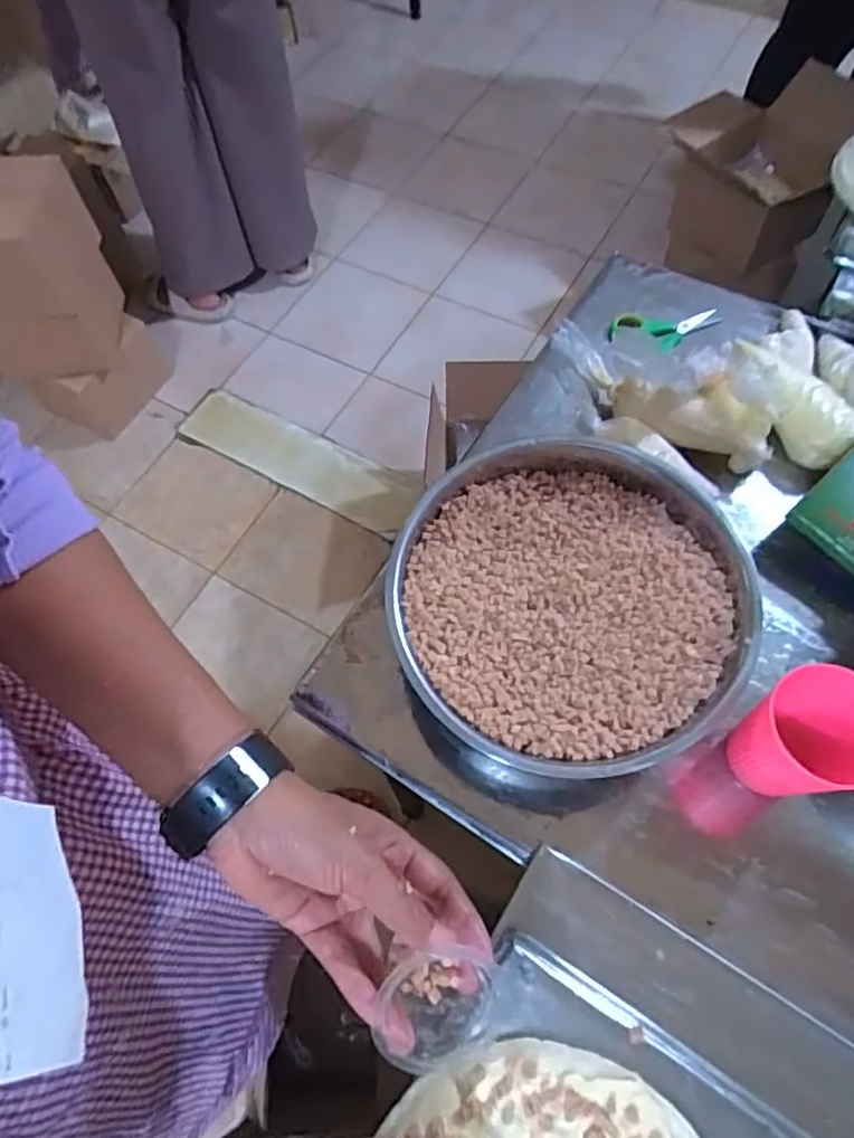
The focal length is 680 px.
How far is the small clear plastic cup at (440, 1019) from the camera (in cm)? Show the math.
Edges: (420, 952), (420, 1075)
Physical size ~ 5.8 cm
Apparent size = 1075 - 952 = 123 px
Distance from the camera = focal length * physical size / apparent size = 680 * 5.8 / 123 = 32.1 cm
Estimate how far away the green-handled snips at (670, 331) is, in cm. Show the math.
Edges: (606, 330), (719, 323)
Physical size ~ 11.6 cm
Apparent size = sqrt((719 - 606)**2 + (330 - 323)**2) = 113 px
Distance from the camera = focal length * physical size / apparent size = 680 * 11.6 / 113 = 69.8 cm
